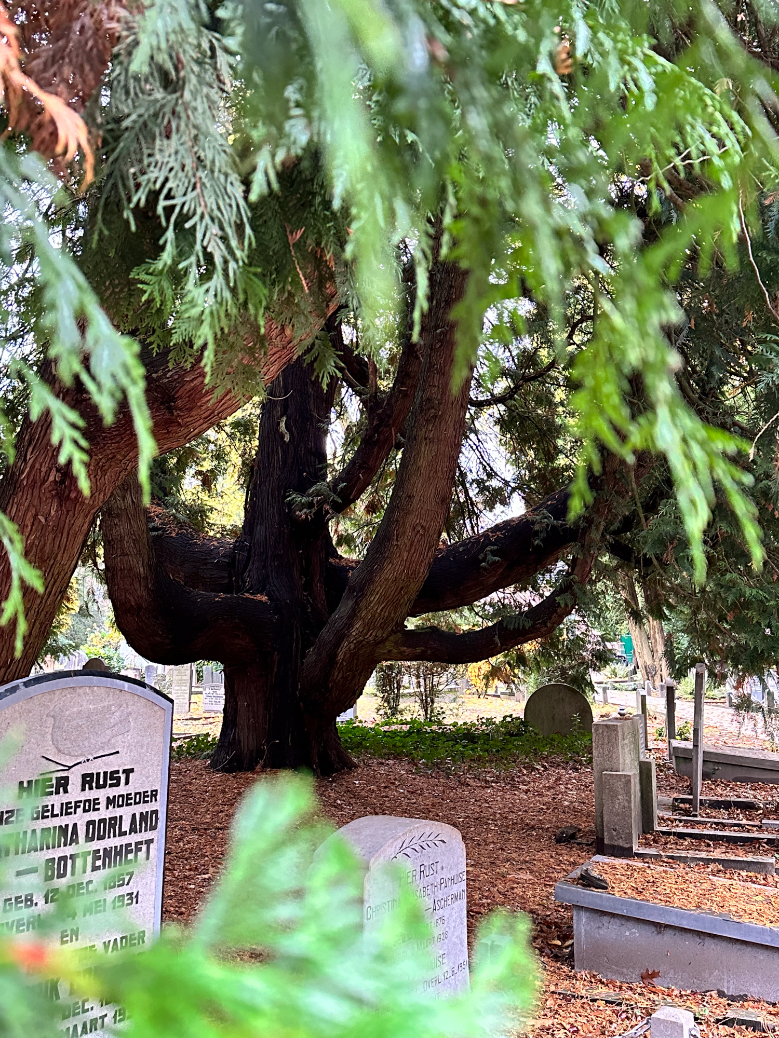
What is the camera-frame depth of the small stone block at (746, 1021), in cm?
456.2
